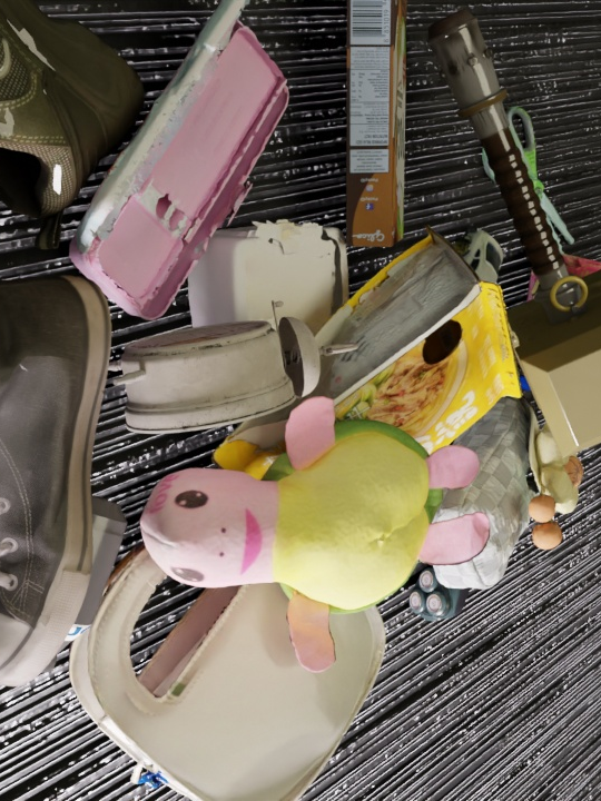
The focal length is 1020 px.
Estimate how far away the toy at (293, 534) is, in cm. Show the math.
Endpoints: (142, 517), (488, 536)
Real size ≈ 23.2 cm
Size in pixels = √((488 - 142)² + (536 - 517)²) = 347 px
Distance = focal length · real size / size in pixels = 1020 · 23.2 / 347 = 68.2 cm
